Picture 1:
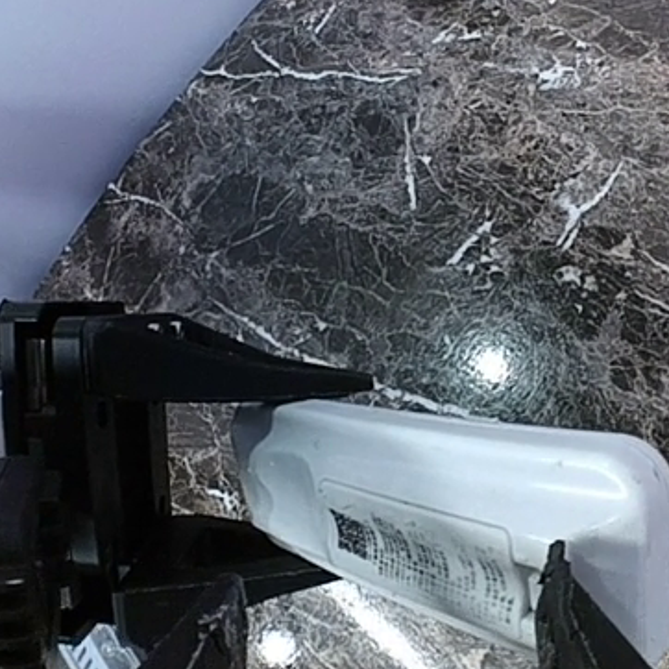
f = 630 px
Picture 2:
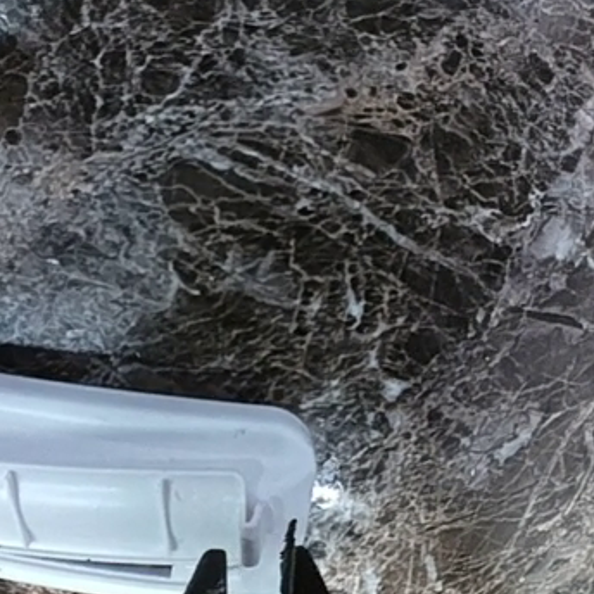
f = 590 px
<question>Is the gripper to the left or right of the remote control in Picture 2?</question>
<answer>Right</answer>
